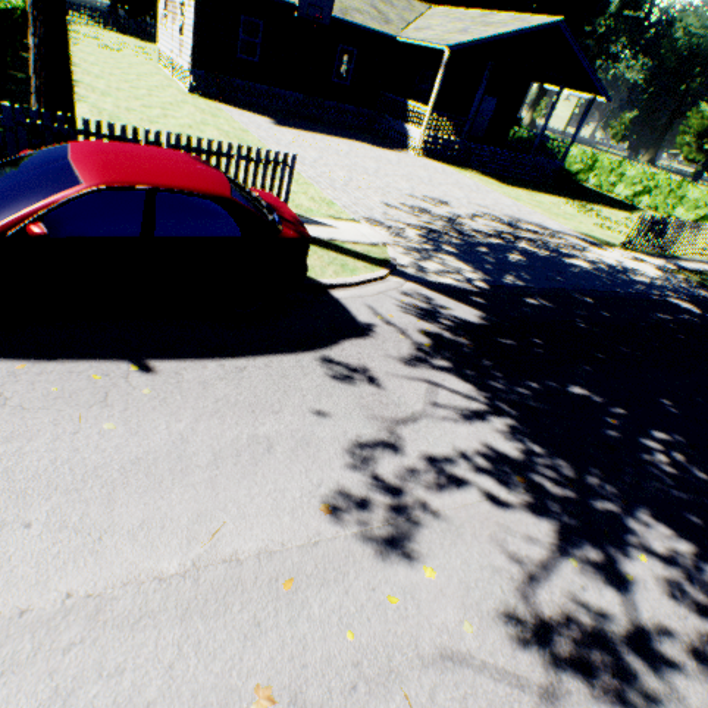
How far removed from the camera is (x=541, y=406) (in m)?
6.44

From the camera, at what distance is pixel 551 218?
18910 millimetres

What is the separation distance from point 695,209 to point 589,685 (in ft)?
104

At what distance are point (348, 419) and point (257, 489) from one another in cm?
146

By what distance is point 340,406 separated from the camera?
17.3 ft

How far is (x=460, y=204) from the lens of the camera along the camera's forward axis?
654 inches

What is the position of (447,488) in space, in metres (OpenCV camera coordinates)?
(0.90, 1.34, 4.62)

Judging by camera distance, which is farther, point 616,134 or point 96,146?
point 616,134

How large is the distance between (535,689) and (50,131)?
32.6ft

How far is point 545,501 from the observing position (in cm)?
485

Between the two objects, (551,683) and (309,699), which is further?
(551,683)

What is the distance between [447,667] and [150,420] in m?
3.18

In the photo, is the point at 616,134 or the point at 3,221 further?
the point at 616,134

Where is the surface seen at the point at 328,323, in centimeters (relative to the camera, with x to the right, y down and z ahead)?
(-39, -42, 687)

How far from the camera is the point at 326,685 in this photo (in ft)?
9.25

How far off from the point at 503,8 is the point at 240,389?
43177mm

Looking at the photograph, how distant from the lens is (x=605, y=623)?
3806 millimetres

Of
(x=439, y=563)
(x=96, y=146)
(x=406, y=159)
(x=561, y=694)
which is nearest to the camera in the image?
(x=561, y=694)

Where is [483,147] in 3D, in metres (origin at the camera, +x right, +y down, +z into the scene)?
(6.62, -10.57, 25.43)

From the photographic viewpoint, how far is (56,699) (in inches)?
92.9

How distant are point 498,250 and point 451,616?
10.7 meters

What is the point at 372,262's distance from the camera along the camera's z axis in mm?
9223

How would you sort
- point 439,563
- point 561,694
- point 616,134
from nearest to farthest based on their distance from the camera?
point 561,694, point 439,563, point 616,134
